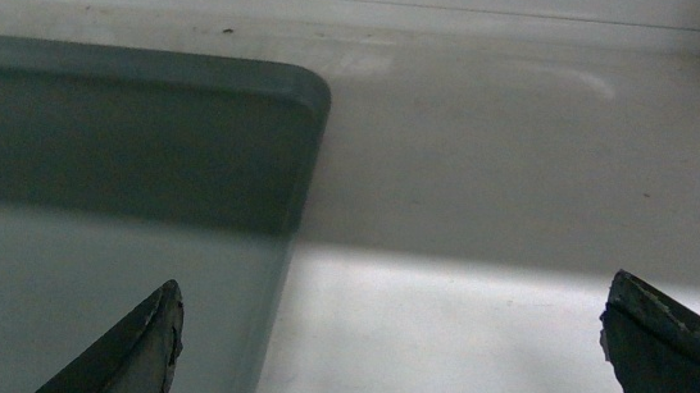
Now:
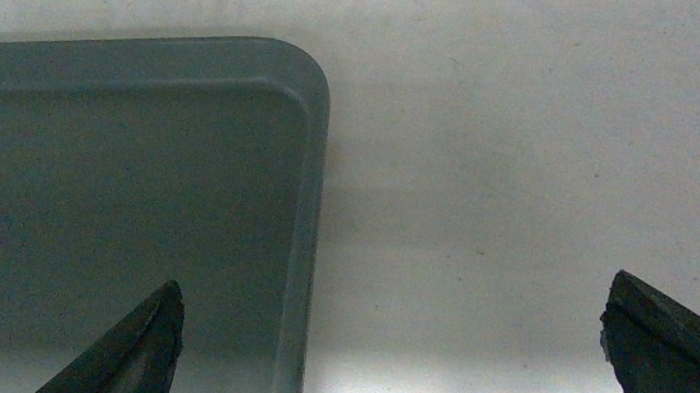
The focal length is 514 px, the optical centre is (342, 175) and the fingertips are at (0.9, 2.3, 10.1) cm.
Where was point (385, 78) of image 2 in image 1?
[368, 103]
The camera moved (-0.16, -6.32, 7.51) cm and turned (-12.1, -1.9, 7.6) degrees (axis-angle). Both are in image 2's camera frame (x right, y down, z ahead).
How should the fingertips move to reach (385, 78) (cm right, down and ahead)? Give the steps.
In image 1: (368, 103)
Lens distortion: small
Corrected for the turn = (368, 103) rotated by (12.1, 1.9, -7.6) degrees = (369, -17)
Parallax in y = -17 − 78 = -95 px
Pixels from centre = -17 − 175 = -192 px
Depth = (focal length × move down − pixels from centre × move ahead) ÷ parallax = (514 × (-6.32) − (-192) × 7.51) ÷ (-95) = (-3248.48 − (-1441.92)) ÷ (-95) = -1806.56 ÷ (-95) = 19.0 cm
Right of the camera = (x − centre x) × depth ÷ focal length = (385 − 342) × 19.0 ÷ 514 = 1.6 cm
Down from the camera = (y − centre y) × depth ÷ focal length = (78 − 175) × 19.0 ÷ 514 = -3.6 cm
Offset = (right, down, depth) − fingertips = (1.6, -3.6, 19.0) − (0.9, 2.3, 10.1) = (0.7, -5.9, 8.9) cm
Between the fingers? no
